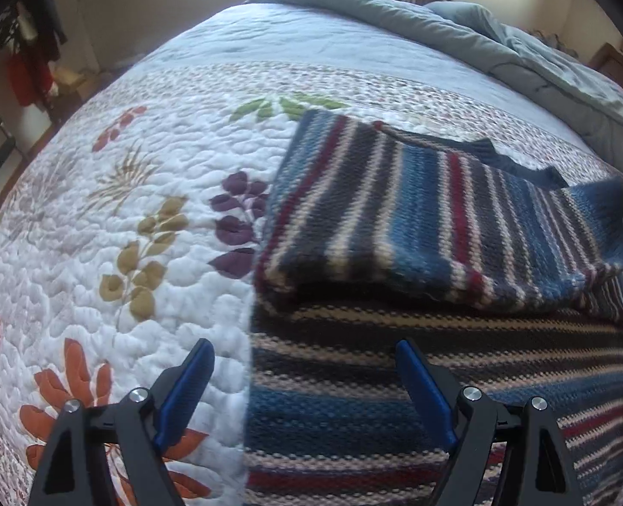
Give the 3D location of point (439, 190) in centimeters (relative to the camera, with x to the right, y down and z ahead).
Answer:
(9.8, -4.9, 18.1)

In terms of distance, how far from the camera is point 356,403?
11.4 cm

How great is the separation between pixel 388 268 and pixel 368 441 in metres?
0.088

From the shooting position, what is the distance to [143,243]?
161 millimetres

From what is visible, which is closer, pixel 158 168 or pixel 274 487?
pixel 274 487

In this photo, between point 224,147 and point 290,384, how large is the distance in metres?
0.202

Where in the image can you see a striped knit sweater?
(407,407)

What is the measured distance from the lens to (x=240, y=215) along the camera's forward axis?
0.584 ft

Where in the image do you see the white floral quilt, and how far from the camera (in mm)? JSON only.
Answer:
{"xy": [112, 234], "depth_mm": 164}

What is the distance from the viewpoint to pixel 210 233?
0.168m

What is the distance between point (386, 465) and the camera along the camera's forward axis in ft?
0.315

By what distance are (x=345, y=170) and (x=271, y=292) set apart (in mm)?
102

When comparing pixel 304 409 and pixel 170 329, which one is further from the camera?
pixel 170 329

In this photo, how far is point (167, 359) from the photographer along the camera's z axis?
12.2cm

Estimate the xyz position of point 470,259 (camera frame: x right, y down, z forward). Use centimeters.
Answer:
(10.0, 0.3, 14.4)

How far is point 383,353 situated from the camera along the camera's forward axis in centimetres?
12.8

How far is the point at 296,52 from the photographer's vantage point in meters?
0.433

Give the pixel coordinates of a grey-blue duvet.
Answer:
(498, 50)

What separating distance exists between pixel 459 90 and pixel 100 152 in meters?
0.600

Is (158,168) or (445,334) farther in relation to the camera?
(158,168)
